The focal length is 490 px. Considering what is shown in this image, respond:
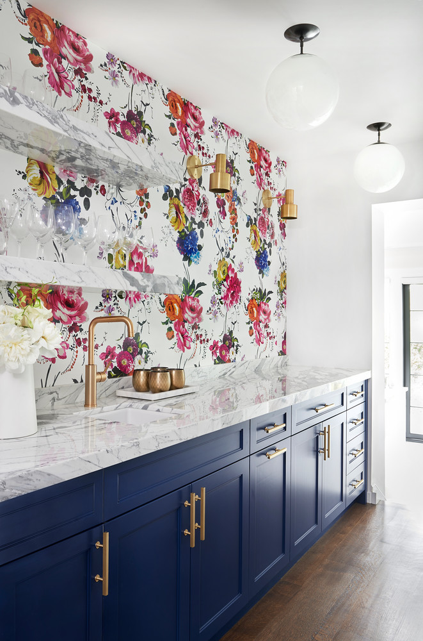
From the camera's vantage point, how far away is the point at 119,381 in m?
2.25

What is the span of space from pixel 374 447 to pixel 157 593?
94.4 inches

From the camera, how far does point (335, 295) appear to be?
3.68 metres

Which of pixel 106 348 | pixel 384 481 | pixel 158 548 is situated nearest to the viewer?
pixel 158 548

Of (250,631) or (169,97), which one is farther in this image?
(169,97)

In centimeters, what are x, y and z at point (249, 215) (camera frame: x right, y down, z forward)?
(26, -73, 337)

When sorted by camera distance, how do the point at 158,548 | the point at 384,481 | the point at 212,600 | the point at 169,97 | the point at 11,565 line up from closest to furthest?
the point at 11,565, the point at 158,548, the point at 212,600, the point at 169,97, the point at 384,481

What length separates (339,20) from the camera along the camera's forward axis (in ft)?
6.54

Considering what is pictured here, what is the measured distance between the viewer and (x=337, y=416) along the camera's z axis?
2.95 m

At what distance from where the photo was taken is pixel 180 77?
250 centimetres

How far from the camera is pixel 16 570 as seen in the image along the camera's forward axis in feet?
3.61

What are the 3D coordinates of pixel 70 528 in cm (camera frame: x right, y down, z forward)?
(-36, 52, 123)

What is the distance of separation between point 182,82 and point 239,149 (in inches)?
31.0

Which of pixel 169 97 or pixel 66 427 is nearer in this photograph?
pixel 66 427

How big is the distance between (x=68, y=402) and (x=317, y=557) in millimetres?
1667

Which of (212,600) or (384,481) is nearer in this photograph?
(212,600)

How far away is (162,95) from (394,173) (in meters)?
1.41

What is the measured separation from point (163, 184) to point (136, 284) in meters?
0.54

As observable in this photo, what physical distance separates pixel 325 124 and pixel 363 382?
173 centimetres

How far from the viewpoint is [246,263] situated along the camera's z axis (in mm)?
3320

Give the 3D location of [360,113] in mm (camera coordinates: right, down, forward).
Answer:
(887, -1227, 2896)

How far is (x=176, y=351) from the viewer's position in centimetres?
265

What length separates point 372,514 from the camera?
10.7 feet
